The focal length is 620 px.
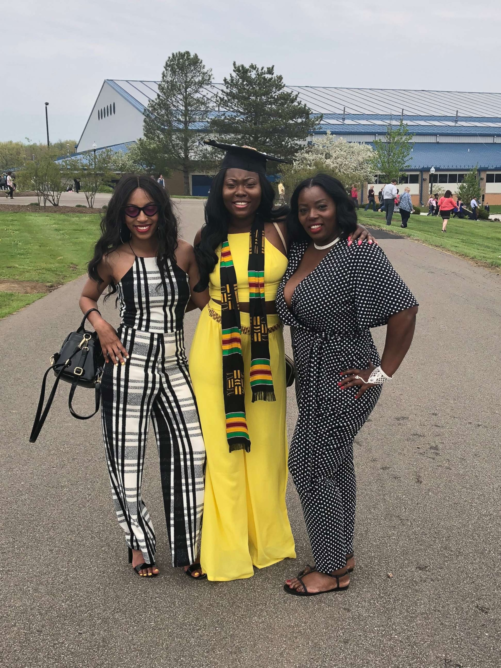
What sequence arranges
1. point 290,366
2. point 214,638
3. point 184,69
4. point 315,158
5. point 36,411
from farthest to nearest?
1. point 184,69
2. point 315,158
3. point 36,411
4. point 290,366
5. point 214,638

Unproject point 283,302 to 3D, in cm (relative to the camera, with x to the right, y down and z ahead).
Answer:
(15, -15, 289)

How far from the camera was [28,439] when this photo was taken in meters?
4.79

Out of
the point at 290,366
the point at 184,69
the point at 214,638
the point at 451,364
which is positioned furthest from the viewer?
the point at 184,69

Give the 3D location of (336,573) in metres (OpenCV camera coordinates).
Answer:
(0.41, 1.14, 2.96)

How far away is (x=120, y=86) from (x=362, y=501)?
7370cm

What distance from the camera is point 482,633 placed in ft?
8.58

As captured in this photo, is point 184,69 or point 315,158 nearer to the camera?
point 315,158

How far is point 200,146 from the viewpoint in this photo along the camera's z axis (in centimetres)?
5400

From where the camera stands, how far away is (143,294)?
9.67 ft

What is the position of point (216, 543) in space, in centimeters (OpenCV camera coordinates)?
(-16, 103, 304)

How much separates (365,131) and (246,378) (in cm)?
5974

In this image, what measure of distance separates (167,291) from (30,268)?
37.4ft

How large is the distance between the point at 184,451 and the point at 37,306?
25.3 ft

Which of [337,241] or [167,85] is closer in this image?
[337,241]

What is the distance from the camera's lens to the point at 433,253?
15438 millimetres

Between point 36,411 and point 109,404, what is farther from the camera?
point 36,411

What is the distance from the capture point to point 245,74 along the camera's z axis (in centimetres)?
4688

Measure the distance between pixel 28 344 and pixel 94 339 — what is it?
4.97 meters

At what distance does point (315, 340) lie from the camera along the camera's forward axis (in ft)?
9.21

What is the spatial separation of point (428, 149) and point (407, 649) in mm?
63127

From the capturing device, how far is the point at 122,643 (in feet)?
8.45

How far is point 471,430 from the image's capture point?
192 inches
